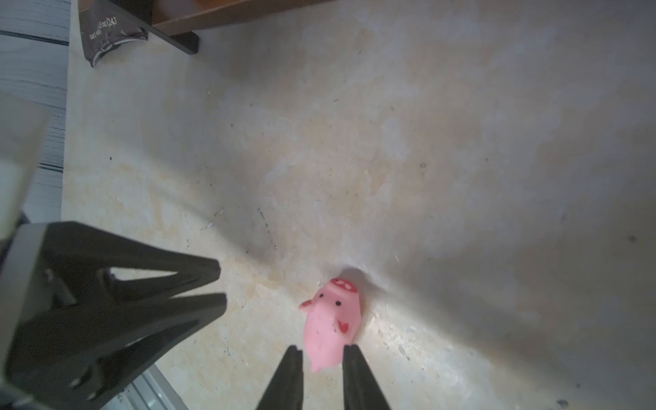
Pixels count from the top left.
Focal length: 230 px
**Question:** Tell me if the pink pig near (333, 306) would slide into a 4.7 centimeters opening without touching the sides. Reply YES or NO.
**Answer:** YES.

**Question:** Guess how far the pink pig near (333, 306) is from the lens. Round it.
**Answer:** Roughly 12 centimeters.

